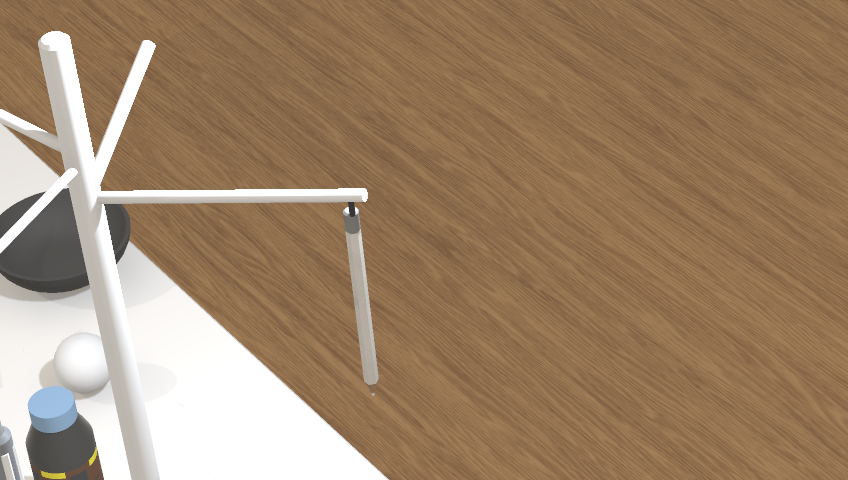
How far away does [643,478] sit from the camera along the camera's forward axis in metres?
2.620

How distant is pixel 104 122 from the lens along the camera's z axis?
3.183 metres

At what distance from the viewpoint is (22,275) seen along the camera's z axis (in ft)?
6.038

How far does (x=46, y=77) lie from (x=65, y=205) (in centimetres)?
63.2

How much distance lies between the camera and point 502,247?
293.0 cm

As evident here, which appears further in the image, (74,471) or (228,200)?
(74,471)

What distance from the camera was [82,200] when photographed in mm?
1301

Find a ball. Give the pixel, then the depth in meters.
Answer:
(81, 363), 1.716 meters

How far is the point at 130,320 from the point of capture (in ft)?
5.912

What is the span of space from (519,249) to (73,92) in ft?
5.556

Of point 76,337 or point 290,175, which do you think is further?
point 290,175

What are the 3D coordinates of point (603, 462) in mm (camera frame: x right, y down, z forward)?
(192, 238, 2643)

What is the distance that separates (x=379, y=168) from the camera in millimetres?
3065

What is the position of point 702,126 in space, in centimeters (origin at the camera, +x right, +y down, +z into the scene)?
(34.7, -14.1, 308.0)

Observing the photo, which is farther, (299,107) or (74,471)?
(299,107)

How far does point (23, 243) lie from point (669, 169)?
130.5cm

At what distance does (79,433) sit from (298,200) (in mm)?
400

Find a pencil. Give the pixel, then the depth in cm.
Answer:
[361,298], 129.0 cm

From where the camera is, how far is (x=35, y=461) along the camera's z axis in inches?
62.88
